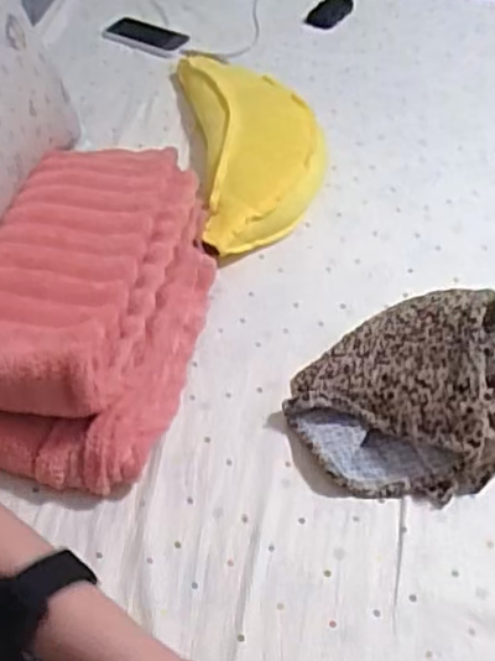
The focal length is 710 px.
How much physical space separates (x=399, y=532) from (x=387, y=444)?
0.088 m

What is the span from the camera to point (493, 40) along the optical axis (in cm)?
144.9

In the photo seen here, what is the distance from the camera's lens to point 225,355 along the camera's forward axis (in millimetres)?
808

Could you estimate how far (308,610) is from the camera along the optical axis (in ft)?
1.995

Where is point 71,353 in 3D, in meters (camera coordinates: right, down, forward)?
(-0.153, 0.020, 0.606)

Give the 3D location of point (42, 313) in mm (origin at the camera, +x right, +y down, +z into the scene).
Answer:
(-200, -16, 684)

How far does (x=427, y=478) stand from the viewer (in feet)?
2.311

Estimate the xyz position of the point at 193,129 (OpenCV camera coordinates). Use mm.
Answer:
(-86, -288, 1114)

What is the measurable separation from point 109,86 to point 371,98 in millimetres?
427

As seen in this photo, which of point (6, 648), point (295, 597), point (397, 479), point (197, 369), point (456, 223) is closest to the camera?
point (6, 648)

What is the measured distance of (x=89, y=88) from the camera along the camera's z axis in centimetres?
122.8

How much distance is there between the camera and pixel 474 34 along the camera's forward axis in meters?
1.465

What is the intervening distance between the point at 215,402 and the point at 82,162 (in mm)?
367

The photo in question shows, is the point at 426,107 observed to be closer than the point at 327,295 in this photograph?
No

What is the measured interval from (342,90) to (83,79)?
0.424 meters

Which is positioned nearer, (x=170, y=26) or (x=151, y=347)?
(x=151, y=347)

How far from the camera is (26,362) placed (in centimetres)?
60.9

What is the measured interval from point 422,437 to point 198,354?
0.249 meters

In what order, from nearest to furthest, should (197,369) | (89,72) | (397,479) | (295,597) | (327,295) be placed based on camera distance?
(295,597) < (397,479) < (197,369) < (327,295) < (89,72)

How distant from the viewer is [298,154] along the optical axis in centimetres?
101.5

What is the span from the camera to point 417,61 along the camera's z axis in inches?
53.96

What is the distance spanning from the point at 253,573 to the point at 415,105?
89.6cm

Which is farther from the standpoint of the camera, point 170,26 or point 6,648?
point 170,26
